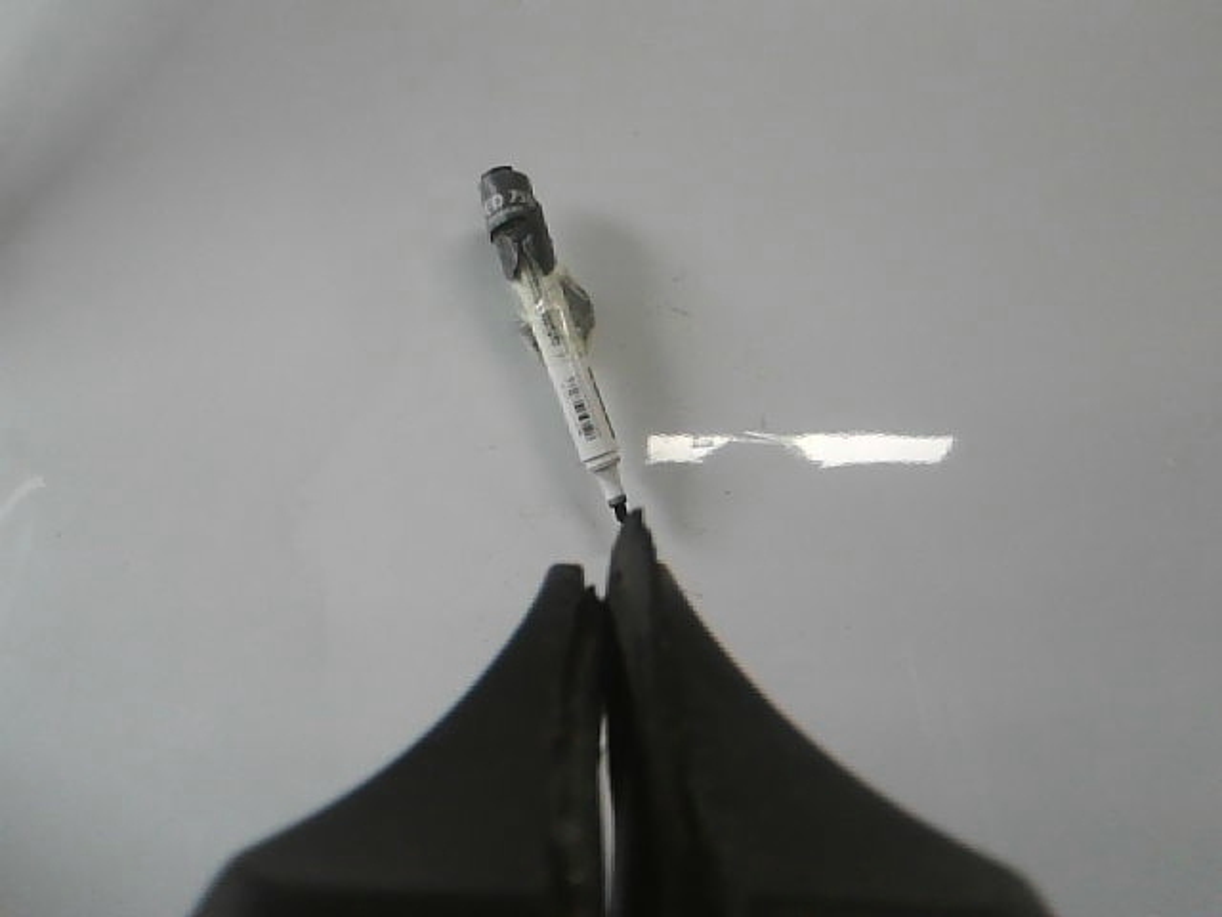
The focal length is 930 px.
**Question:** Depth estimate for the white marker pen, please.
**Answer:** It's roughly 34.3 cm from the lens.

